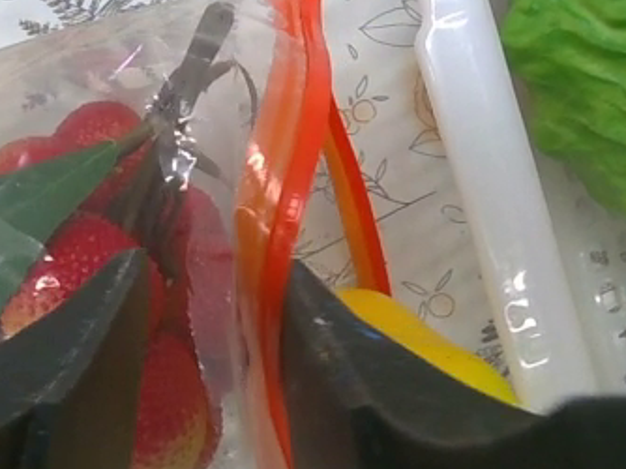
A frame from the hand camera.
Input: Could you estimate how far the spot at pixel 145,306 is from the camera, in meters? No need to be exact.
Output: Depth: 0.15m.
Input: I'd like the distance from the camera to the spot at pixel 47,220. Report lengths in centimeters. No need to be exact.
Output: It's 16cm away.
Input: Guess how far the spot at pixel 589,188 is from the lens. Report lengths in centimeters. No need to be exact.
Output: Close to 22cm.
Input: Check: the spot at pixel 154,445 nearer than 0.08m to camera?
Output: No
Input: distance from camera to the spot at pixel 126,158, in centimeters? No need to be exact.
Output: The depth is 16cm.
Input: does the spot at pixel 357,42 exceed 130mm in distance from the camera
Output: Yes
